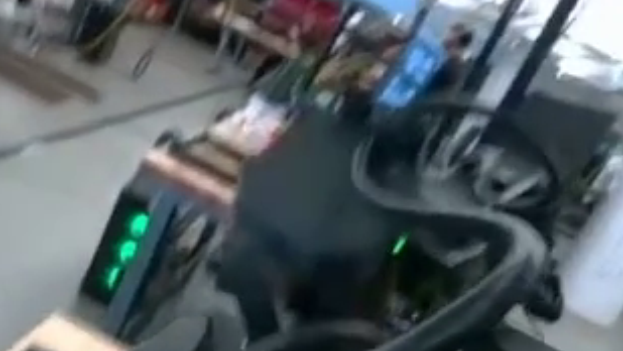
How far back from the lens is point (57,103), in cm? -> About 436.7 cm.
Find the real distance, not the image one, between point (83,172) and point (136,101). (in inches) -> About 72.1 in.
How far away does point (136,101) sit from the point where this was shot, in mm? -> About 5269 mm.
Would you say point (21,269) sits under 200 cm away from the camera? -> Nope.
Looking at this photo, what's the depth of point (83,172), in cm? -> About 353.7 cm.
